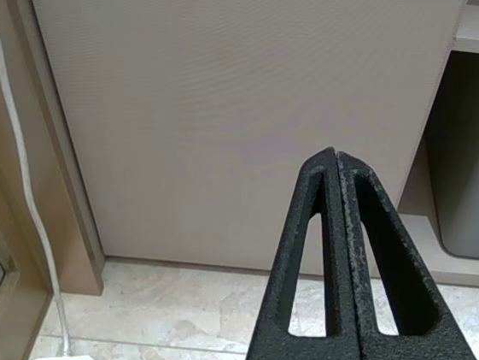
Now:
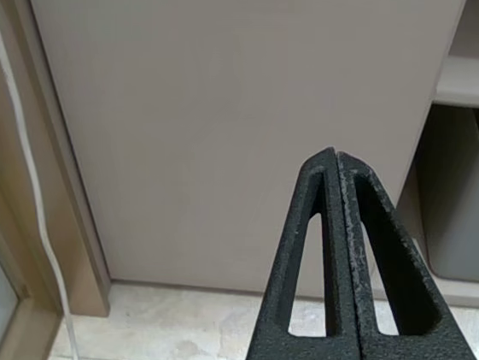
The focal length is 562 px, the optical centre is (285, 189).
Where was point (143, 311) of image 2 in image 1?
[139, 289]
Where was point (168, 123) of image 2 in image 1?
[163, 76]
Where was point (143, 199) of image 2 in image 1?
[137, 164]
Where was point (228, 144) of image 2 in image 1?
[228, 99]
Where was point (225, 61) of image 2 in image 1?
[225, 2]
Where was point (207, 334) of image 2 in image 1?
[207, 314]
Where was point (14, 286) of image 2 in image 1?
out of view
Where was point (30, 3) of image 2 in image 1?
out of view
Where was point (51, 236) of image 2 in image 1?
[38, 203]
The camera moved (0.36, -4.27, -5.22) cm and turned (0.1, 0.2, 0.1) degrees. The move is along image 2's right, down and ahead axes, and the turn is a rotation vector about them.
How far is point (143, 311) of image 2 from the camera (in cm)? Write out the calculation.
Same point in image 1: (139, 289)
Lens distortion: small
With the camera's turn undone = (139, 289) rotated by (-0.1, -0.2, -0.1) degrees = (137, 290)
Disparity in y = 290 - 311 = -21 px
Pixels from centre = 290 - 189 = 101 px
Depth = (focal length * move down - pixels from centre * move ahead) / disparity = (562 * (-4.27) - 101 * (-5.22)) / (-21) = (-2399.74 - (-527.22)) / (-21) = -1872.52 / (-21) = 89.2 cm
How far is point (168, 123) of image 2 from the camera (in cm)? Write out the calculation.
Same point in image 1: (163, 76)
Lens distortion: small
With the camera's turn undone = (163, 76) rotated by (-0.1, -0.2, -0.1) degrees = (161, 77)
Disparity in y = 77 - 123 = -46 px
Pixels from centre = 77 - 189 = -112 px
Depth = (focal length * move down - pixels from centre * move ahead) / disparity = (562 * (-4.27) - (-112) * (-5.22)) / (-46) = (-2399.74 - 584.64) / (-46) = -2984.38 / (-46) = 64.9 cm
